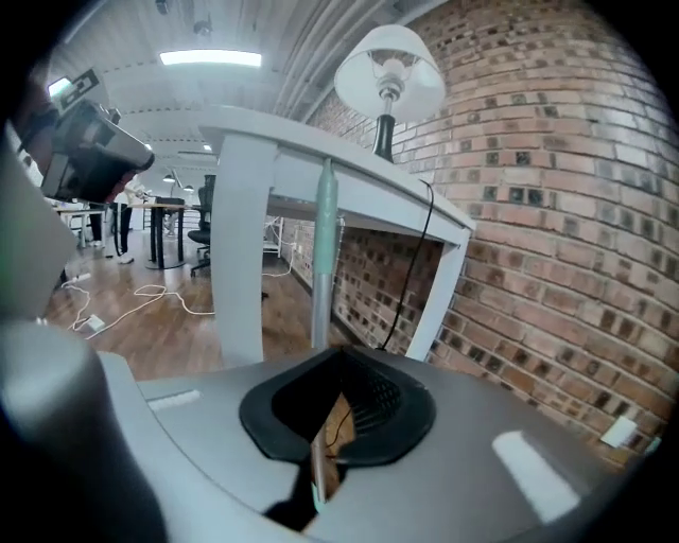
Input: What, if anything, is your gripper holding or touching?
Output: A slim metal tool
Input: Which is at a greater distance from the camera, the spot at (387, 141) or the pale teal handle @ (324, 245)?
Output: the spot at (387, 141)
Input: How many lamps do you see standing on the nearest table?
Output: One
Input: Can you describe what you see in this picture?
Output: A fisheye view of an open indoor space with a wooden floor, where a white table with a lamp stands by a brick wall and a slim tool with a pale teal handle is in front.
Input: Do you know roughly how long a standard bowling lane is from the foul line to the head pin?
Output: About 18.3 metres (60 feet)
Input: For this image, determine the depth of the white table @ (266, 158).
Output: roughly 11.9 centimeters
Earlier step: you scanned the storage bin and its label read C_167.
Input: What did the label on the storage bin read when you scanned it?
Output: C_167
